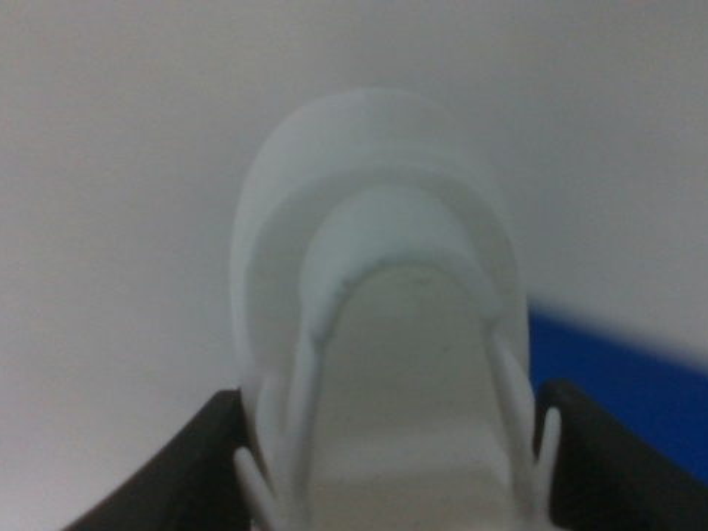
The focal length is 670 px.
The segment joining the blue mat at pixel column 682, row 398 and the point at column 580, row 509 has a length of 13 cm.
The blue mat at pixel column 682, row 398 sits 21 cm from the camera.
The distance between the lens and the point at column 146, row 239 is 19 cm.
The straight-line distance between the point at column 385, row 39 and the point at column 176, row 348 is 10 cm.
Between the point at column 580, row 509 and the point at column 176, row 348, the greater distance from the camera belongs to the point at column 176, row 348.
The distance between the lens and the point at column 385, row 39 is 18 cm.
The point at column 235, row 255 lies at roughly 19 cm from the camera.
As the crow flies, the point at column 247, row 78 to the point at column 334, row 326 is 7 cm.
